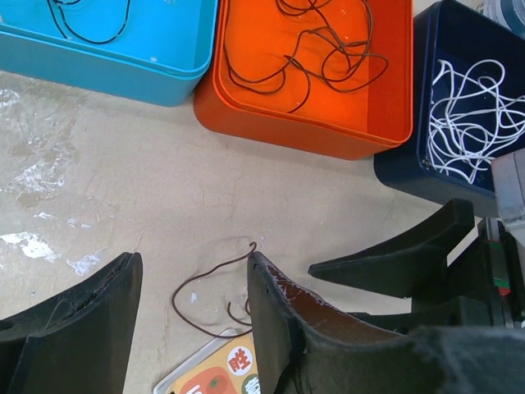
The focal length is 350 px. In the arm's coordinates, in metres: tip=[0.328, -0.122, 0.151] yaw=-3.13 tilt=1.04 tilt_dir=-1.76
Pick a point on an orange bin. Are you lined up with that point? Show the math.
Orange bin: at (285, 132)
Where the gripper would land if lowered straight down: (144, 261)
Offset right in the image ~ 0.107 m
Offset up in the image ~ 0.107 m
Image right, in the arm's axes = (cos(yaw), sin(yaw)) = (cos(-3.13), sin(-3.13)) = (-1.000, -0.012)
Image up, in the arm's axes = (-sin(yaw), cos(yaw)) = (0.012, -1.000)
Move = offset right * image right + offset up * image up = 0.107 * (-1.000, -0.012) + 0.107 * (0.012, -1.000) = (-0.106, -0.108) m
Target = tip + move = (0.328, -0.122) + (-0.106, -0.108) = (0.222, -0.230) m
Distance to move = sqrt((-0.106)**2 + (-0.108)**2) = 0.151 m
Lined up (within 0.02 m)? 0.151 >= 0.02, so no
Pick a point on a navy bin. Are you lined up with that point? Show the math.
Navy bin: at (434, 176)
Where the gripper would land if lowered straight down: (144, 261)
Offset right in the image ~ 0.246 m
Offset up in the image ~ 0.076 m
Image right, in the arm's axes = (cos(yaw), sin(yaw)) = (cos(-3.13), sin(-3.13)) = (-1.000, -0.012)
Image up, in the arm's axes = (-sin(yaw), cos(yaw)) = (0.012, -1.000)
Move = offset right * image right + offset up * image up = 0.246 * (-1.000, -0.012) + 0.076 * (0.012, -1.000) = (-0.245, -0.079) m
Target = tip + move = (0.328, -0.122) + (-0.245, -0.079) = (0.083, -0.201) m
Distance to move = sqrt((-0.245)**2 + (-0.079)**2) = 0.257 m
Lined up (within 0.02 m)? 0.257 >= 0.02, so no
